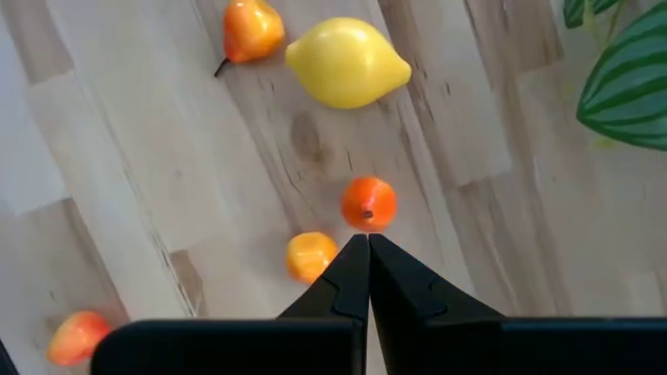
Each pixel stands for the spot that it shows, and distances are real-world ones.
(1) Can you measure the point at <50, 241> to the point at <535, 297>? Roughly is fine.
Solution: They're about 32 centimeters apart.
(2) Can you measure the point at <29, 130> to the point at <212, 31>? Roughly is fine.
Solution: They're about 13 centimeters apart.
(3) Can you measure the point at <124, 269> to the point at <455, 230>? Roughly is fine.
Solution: They're about 22 centimeters apart.
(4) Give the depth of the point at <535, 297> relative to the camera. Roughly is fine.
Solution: That's 21 centimeters.
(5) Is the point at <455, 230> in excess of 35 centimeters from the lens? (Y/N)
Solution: N
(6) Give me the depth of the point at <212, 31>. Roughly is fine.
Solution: That's 20 centimeters.
